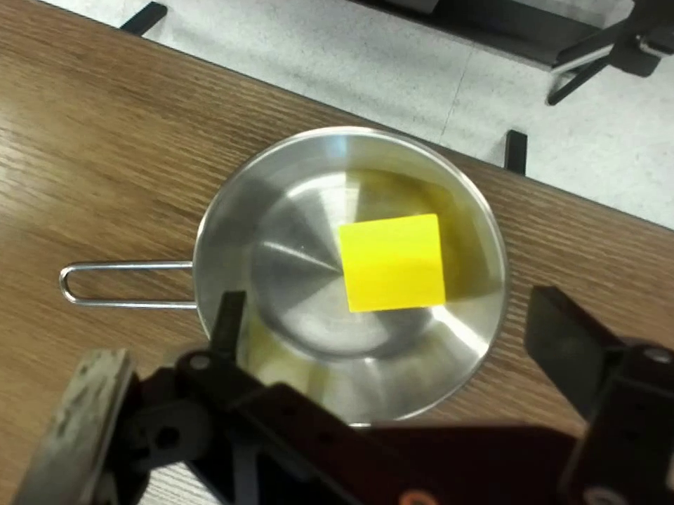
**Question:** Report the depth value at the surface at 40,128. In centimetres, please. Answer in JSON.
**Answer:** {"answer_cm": 24.6}

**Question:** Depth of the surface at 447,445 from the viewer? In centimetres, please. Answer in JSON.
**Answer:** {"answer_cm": 9.3}

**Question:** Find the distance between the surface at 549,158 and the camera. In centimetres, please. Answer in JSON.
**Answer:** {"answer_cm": 92.3}

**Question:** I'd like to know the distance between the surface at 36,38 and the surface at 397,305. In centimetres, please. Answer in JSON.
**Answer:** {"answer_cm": 21.1}

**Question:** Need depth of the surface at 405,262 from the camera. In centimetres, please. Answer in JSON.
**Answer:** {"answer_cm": 21.9}

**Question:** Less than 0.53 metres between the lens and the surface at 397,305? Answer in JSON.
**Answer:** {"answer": true}

